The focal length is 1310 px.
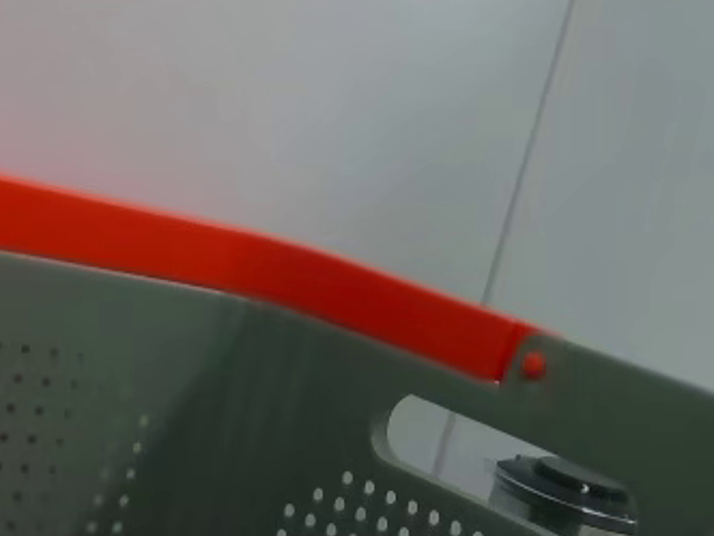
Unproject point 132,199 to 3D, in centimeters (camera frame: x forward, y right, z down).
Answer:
(48.9, -8.1, -2.5)

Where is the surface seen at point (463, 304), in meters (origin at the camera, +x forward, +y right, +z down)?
(0.460, 0.037, 0.013)

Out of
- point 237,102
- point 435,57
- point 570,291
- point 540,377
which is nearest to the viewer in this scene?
point 540,377

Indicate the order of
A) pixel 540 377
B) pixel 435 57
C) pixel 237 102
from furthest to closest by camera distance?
pixel 435 57 > pixel 237 102 > pixel 540 377

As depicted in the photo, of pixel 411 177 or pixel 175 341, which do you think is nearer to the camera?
pixel 175 341

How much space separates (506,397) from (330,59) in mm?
175

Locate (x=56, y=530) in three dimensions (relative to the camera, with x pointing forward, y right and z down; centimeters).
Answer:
(47.0, -10.5, 9.3)

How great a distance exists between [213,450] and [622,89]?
13.07 inches

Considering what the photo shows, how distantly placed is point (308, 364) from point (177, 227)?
70mm

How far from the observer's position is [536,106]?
651mm

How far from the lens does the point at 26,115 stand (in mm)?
452

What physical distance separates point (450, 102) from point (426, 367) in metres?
0.179

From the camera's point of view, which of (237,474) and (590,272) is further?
(590,272)

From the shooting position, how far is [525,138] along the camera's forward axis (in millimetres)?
651

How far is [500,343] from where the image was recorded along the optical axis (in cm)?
44.7

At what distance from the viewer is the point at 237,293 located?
496 millimetres

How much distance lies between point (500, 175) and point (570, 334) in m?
0.133

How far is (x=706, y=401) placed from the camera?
38.7 centimetres

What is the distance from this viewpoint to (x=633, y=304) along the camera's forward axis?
78.2cm

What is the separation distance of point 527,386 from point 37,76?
19.3 centimetres

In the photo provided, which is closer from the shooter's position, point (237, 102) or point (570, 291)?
point (237, 102)

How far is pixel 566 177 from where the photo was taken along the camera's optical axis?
686mm

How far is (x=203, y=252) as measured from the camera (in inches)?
19.09
